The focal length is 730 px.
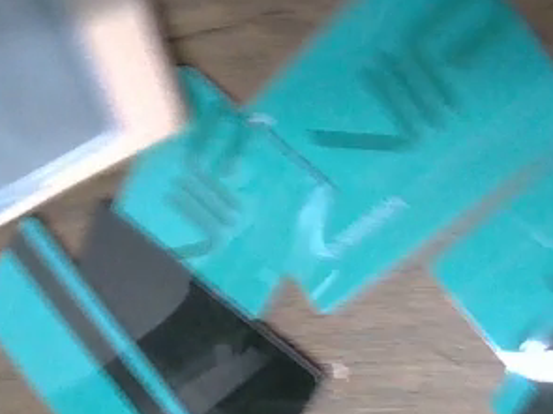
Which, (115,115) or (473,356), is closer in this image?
(473,356)

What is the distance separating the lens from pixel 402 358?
7.17 inches

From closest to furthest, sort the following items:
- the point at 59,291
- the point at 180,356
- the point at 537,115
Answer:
1. the point at 537,115
2. the point at 180,356
3. the point at 59,291

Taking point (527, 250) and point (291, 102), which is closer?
point (527, 250)

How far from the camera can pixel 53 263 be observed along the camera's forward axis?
24.3 cm

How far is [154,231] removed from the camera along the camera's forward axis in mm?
216

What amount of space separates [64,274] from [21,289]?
2.3cm

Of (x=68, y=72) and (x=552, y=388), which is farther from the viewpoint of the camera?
(x=68, y=72)

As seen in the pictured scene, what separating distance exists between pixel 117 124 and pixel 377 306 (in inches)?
3.47

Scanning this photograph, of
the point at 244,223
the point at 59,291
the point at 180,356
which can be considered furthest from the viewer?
the point at 59,291

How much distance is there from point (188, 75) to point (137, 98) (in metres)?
0.017

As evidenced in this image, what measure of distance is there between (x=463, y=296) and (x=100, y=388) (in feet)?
0.438

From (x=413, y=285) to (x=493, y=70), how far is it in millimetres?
55

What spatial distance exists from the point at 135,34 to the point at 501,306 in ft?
0.384

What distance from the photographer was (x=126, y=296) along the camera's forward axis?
0.753 ft

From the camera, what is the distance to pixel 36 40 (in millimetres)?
222

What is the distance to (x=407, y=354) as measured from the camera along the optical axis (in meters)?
0.181

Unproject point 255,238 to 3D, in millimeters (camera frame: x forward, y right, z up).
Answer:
(197, -5, -9)

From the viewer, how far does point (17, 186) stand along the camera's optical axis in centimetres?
24.2

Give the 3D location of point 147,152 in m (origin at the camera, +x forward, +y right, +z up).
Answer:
(0.211, -0.035, 0.015)

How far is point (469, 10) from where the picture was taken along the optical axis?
15.3 cm

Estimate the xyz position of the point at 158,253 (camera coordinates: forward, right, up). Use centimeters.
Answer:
(21.8, -3.3, -1.4)

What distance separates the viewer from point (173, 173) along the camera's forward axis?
0.680ft
